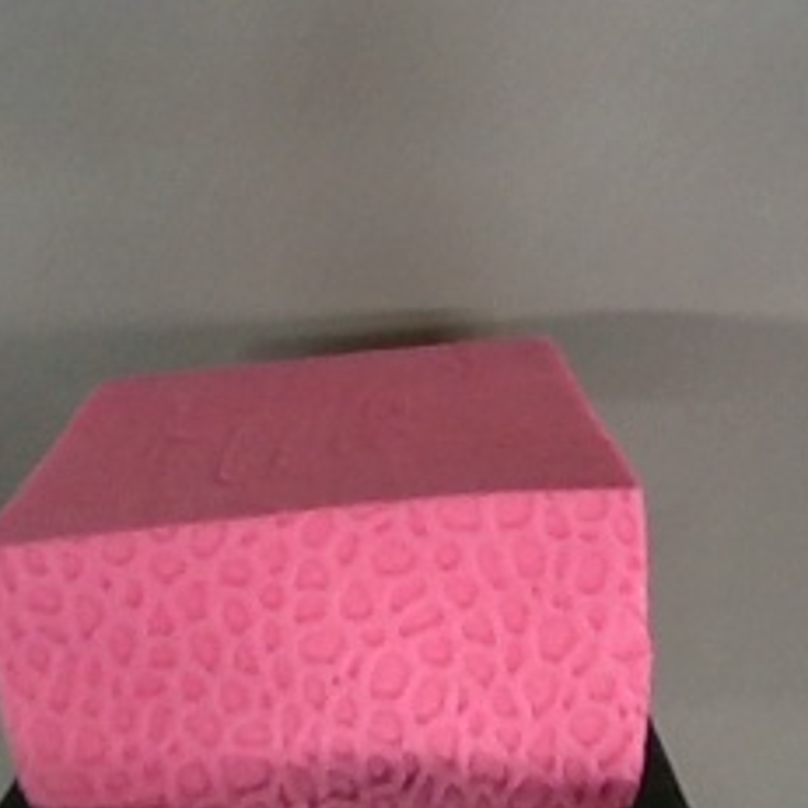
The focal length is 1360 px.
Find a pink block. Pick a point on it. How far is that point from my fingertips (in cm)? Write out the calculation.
Where the fingertips would meet: at (356, 750), depth ≈ 16.4 cm
Pink block: at (316, 610), depth ≈ 11.8 cm
Forward = object depth − fingertip depth = 11.8 − 16.4 = -4.6 cm
Right of the fingertips ≈ 0.0 cm
Down from the fingertips ≈ -2.9 cm
Distance = √(forward² + right² + down²) = √((-4.6)² + 0.0² + (-2.9)²) = 5.4 cm
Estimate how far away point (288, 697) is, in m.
0.119
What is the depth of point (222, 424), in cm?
14.6
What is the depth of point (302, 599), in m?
0.118
